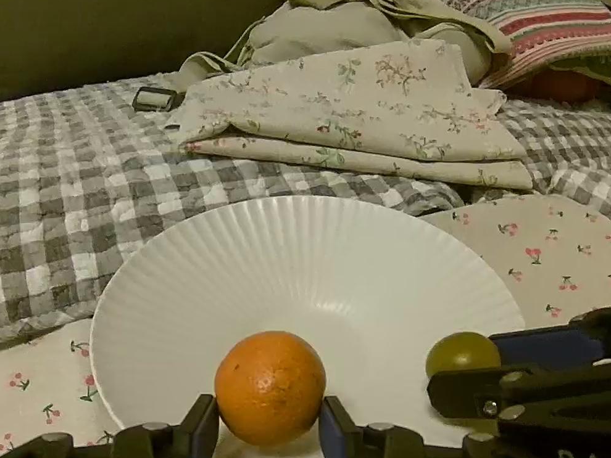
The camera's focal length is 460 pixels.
Would a robot that picked up the large orange at (270, 383) and carried it to the cherry-print cloth at (571, 252) need to move it farther from the camera or closer to the camera?
farther

Toward the white plate at (369, 282): must the large orange at (270, 383) shift left or right in the frame?
right

Which way, left or right, should the cherry-print cloth at (571, 252) be dragged across the image to reach the green fruit at (465, 349)?
left

